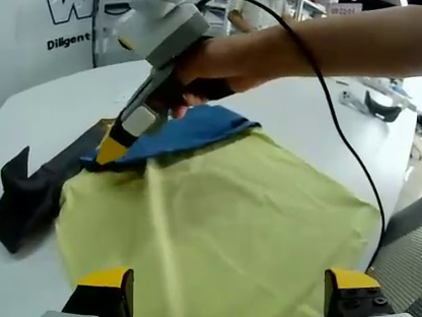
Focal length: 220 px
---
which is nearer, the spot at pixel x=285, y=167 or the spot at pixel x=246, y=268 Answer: spot at pixel x=246, y=268
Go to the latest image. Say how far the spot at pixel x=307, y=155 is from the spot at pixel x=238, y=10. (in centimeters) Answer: 145.1
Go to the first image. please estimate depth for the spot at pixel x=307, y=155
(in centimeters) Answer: 33.8
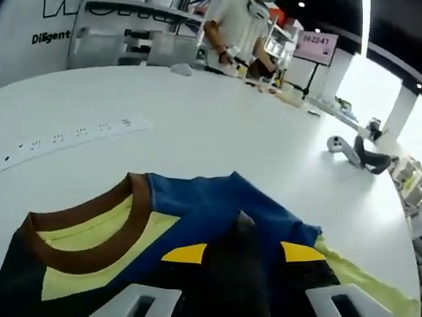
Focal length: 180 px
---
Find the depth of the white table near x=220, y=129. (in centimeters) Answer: 36.7
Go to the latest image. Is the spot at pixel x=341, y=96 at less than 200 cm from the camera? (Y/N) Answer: N
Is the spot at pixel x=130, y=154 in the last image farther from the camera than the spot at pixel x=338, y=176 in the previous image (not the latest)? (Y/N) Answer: N
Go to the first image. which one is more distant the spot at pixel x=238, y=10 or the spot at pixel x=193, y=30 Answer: spot at pixel x=238, y=10
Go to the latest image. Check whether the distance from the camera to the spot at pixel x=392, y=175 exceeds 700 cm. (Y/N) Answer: N
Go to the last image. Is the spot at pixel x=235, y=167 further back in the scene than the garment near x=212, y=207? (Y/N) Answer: Y
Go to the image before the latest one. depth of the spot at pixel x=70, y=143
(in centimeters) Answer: 32.2
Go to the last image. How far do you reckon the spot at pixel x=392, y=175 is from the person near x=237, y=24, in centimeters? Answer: 517.7
